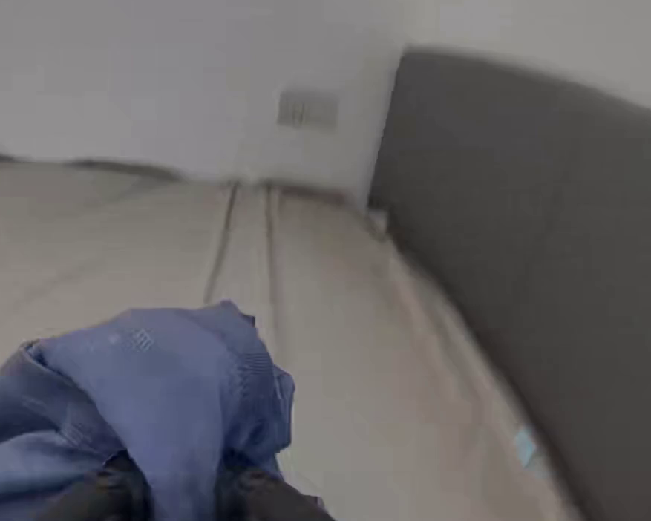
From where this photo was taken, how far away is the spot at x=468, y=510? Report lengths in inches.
The spot at x=468, y=510 sits 18.8 in from the camera.
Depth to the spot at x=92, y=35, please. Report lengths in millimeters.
Relative to the camera, the spot at x=92, y=35 sits at a depth of 943 mm.
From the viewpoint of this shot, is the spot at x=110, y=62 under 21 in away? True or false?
false
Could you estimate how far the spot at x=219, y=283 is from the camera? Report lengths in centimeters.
The camera is separated from the spot at x=219, y=283 by 74.7 cm.
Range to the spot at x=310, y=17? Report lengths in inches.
The estimated depth of the spot at x=310, y=17 from the camera is 43.4 in.
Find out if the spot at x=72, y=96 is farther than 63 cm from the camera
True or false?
true
